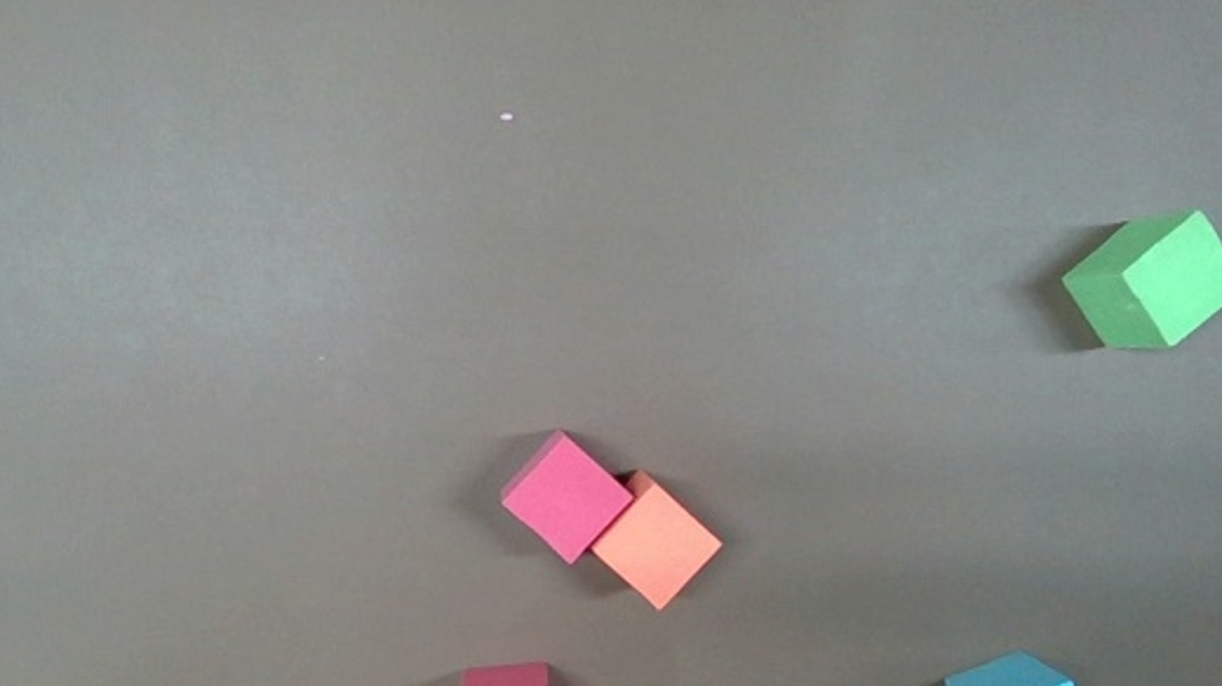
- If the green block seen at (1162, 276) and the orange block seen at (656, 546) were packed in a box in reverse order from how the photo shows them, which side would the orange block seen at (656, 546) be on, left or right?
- right
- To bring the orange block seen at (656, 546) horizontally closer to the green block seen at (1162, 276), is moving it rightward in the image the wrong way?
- no
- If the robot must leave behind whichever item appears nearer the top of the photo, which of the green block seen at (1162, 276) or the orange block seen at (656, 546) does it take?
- the orange block
